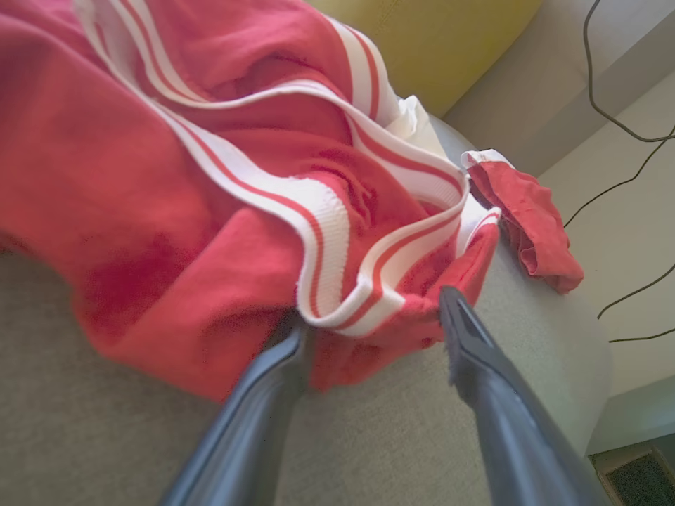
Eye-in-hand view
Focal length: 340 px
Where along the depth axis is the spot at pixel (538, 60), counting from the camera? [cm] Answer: 61.2 centimeters
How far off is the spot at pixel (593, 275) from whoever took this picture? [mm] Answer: 772 millimeters
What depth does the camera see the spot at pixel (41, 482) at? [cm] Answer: 8.1 centimeters
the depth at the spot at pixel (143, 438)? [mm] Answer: 97 millimeters
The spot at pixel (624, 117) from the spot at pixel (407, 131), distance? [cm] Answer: 88.0 centimeters
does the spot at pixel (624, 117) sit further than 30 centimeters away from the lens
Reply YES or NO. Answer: YES
